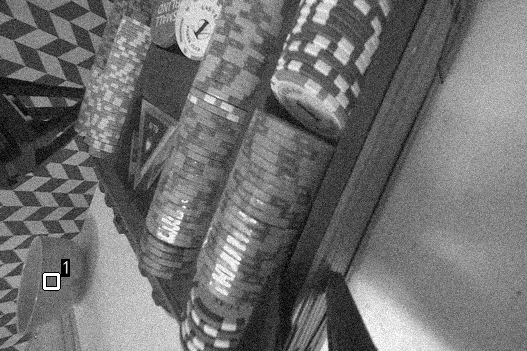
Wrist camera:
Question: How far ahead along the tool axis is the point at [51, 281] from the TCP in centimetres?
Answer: 13.6

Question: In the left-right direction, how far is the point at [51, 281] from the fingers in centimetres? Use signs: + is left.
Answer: 30.4

